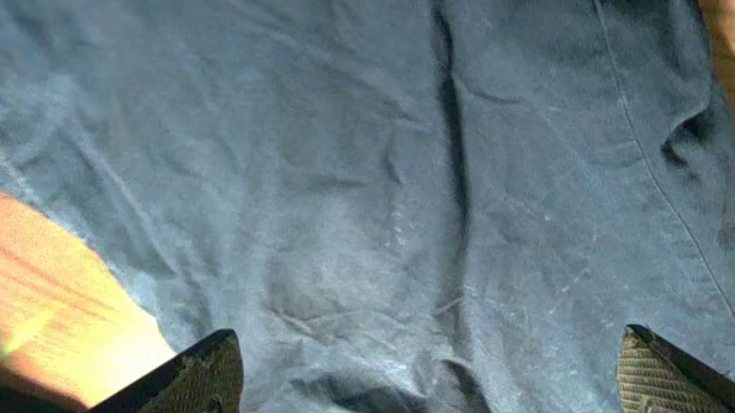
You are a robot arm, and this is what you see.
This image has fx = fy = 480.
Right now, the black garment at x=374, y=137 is 134 mm from the gripper tips.
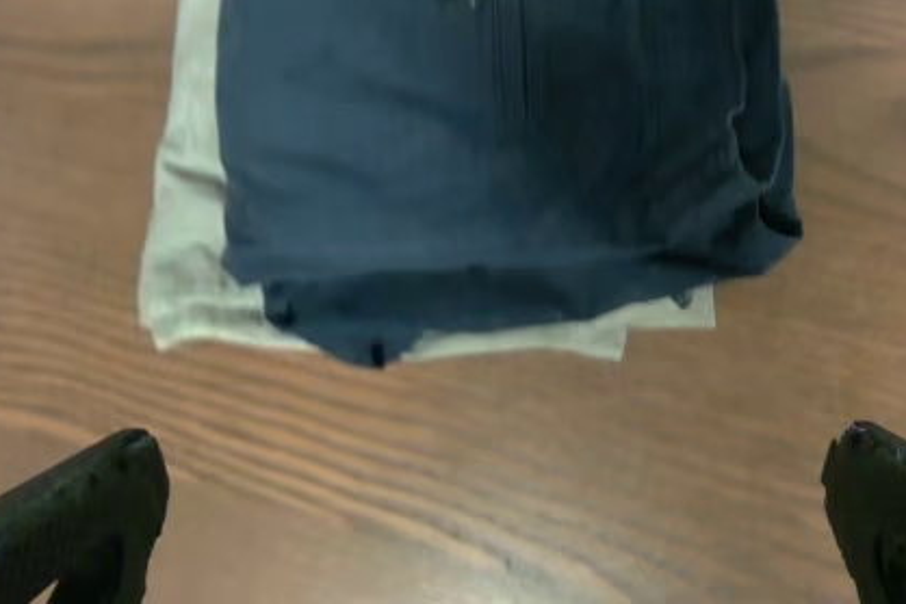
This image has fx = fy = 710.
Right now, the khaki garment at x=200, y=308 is 279 mm from the gripper tips.
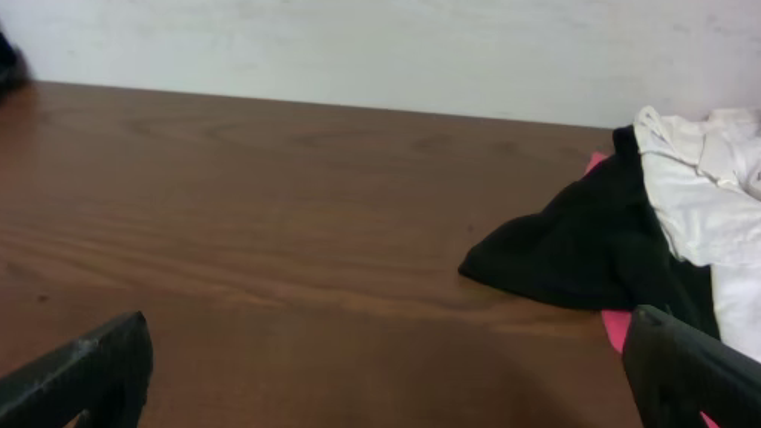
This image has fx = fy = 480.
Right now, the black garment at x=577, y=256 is 301 mm from the gripper tips.
